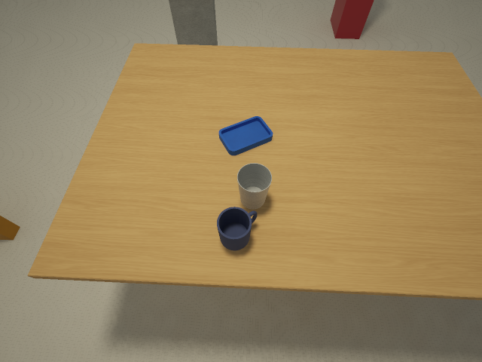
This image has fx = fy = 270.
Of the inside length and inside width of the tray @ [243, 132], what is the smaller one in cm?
about 9 centimetres
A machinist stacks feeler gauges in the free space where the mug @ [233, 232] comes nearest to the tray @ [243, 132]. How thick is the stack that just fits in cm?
about 23 centimetres
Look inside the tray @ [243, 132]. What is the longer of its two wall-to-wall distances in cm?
about 14 centimetres
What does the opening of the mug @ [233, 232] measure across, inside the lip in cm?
about 7 centimetres
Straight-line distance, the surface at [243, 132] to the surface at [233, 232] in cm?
about 35 centimetres
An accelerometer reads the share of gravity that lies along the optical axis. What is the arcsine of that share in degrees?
about 57 deg
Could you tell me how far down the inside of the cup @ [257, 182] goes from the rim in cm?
about 10 centimetres
